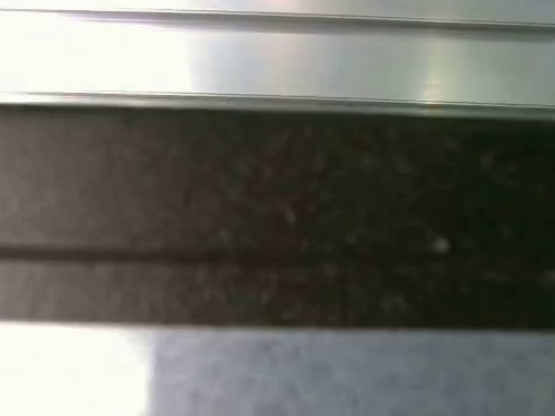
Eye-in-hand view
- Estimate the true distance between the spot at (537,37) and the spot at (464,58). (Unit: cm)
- Approx. 3.9 centimetres
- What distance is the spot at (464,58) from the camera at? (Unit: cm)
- Approx. 21.1 centimetres
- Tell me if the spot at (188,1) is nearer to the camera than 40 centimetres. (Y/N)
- Y
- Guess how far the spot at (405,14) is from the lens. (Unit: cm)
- Approx. 21.1 centimetres
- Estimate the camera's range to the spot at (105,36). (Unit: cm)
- Approx. 20.4 centimetres
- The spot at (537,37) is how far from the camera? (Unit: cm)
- Approx. 21.4 centimetres
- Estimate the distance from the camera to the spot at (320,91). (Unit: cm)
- Approx. 20.7 centimetres
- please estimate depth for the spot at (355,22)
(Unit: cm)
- Approx. 21.1 centimetres
